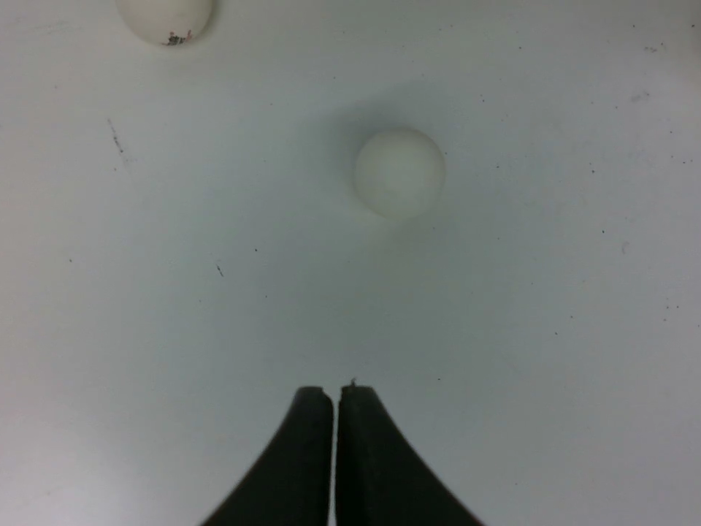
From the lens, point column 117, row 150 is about 28.4 cm away.
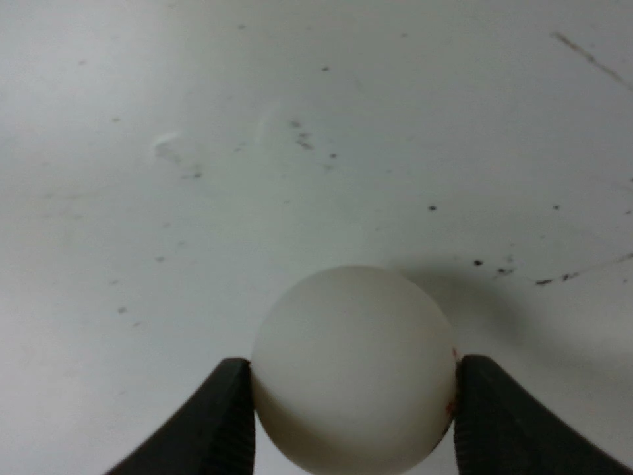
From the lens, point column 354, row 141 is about 13.1 cm away.
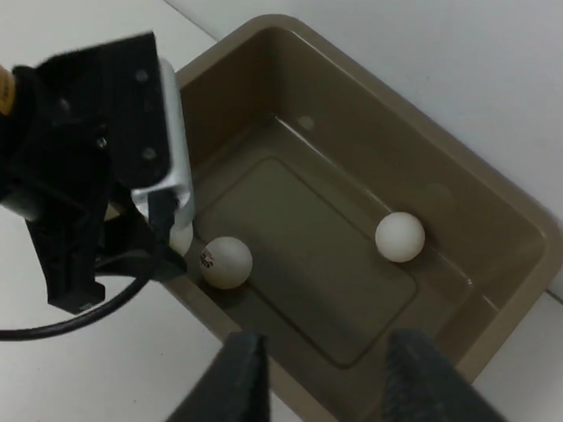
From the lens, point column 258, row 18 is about 56.7 cm away.
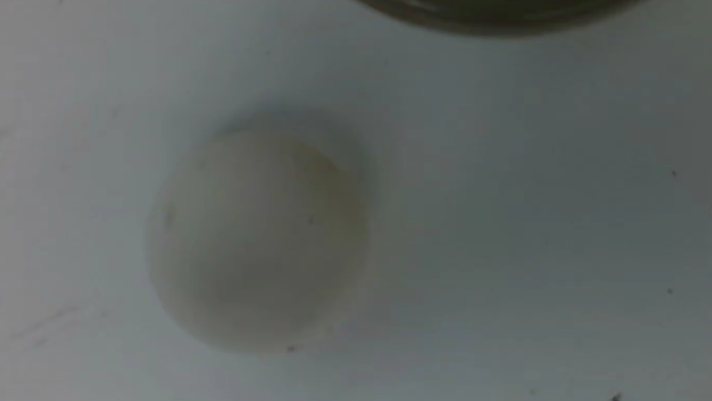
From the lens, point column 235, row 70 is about 19.5 cm away.
